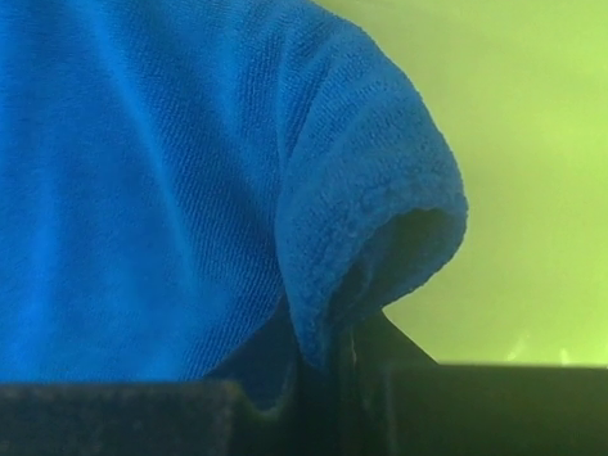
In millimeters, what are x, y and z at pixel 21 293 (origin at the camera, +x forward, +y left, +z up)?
(188, 92, -21)

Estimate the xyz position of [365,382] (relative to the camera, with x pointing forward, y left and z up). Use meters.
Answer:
(0.075, -0.008, -0.021)

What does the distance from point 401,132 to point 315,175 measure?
0.061ft

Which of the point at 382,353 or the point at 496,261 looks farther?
the point at 496,261

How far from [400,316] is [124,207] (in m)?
0.11

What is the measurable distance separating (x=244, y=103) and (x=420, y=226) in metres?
0.06

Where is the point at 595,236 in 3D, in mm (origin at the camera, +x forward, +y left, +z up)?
(206, -111, -3)

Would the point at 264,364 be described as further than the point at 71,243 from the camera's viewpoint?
No

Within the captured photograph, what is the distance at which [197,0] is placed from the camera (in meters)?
0.15

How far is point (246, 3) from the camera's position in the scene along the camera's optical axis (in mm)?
145

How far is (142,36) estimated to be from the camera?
0.501 ft

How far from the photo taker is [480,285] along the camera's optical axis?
8.54 inches

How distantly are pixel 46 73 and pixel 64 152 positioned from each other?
0.93 inches

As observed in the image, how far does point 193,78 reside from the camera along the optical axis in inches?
5.96

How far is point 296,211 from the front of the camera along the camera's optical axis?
107mm

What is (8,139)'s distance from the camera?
0.572 feet

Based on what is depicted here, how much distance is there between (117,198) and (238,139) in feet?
0.16

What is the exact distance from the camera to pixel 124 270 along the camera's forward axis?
0.592 feet

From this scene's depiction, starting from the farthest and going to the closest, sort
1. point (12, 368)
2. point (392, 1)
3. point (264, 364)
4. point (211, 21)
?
1. point (12, 368)
2. point (392, 1)
3. point (211, 21)
4. point (264, 364)

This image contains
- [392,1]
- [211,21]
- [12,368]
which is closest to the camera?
[211,21]

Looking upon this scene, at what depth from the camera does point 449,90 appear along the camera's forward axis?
18.4 centimetres

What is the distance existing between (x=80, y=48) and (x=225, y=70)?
1.89 inches

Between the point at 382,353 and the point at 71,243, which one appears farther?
the point at 71,243
